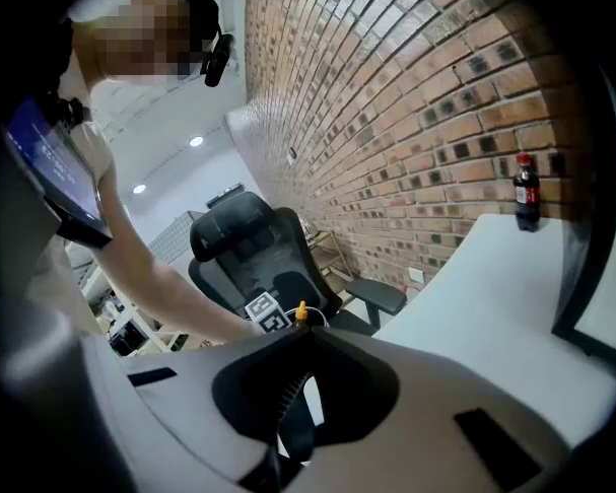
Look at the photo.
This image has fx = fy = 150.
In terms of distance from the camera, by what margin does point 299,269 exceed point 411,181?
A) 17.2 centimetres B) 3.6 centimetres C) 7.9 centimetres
A
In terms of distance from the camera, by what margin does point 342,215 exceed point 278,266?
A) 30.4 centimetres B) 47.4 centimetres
B
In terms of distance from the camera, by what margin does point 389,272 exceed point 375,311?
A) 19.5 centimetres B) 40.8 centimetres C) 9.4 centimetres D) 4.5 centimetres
B
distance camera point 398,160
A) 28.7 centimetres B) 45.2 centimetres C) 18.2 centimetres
B
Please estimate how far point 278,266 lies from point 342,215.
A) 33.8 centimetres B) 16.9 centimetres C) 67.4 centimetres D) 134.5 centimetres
C
